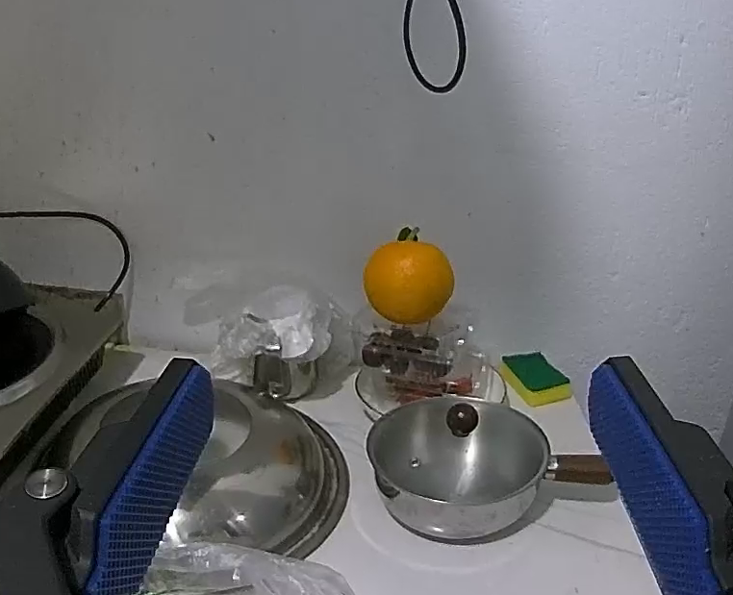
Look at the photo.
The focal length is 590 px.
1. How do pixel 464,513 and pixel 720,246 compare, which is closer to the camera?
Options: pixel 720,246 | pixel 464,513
pixel 464,513
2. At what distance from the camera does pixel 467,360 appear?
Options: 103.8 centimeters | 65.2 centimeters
65.2 centimeters
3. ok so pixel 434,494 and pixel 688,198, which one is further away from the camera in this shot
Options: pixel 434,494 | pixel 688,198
pixel 688,198
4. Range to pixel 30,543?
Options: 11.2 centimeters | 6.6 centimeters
6.6 centimeters
